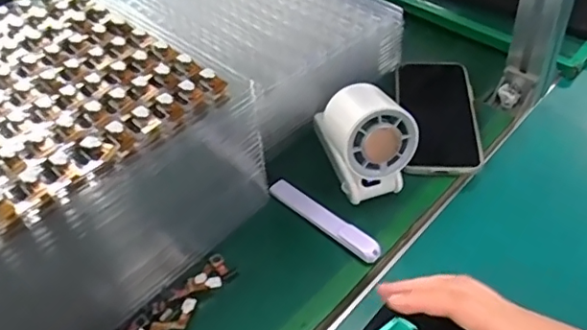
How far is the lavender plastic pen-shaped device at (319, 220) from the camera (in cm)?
43.6
